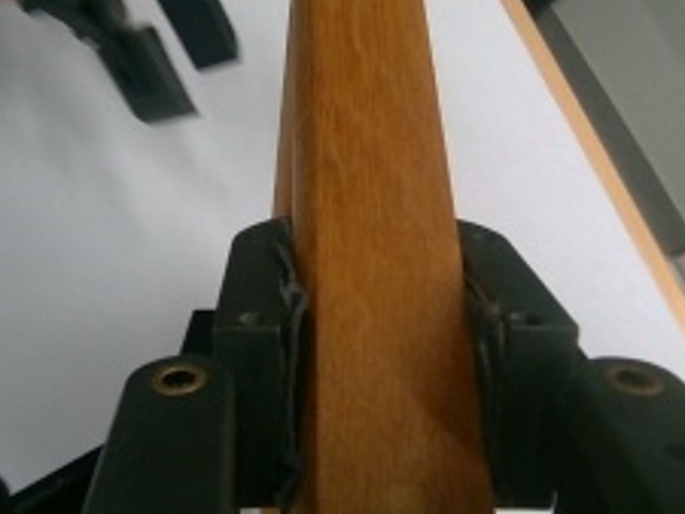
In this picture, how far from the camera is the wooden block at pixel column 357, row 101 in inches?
4.0 inches

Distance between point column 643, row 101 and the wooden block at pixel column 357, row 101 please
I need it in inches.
73.7 inches

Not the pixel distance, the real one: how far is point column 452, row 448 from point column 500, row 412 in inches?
0.3 inches

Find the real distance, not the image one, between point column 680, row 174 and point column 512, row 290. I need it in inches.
73.2 inches

